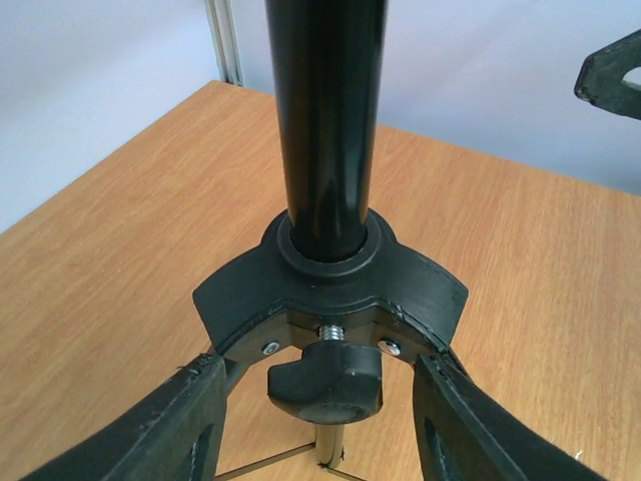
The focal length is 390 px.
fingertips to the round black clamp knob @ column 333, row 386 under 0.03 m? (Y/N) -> Y
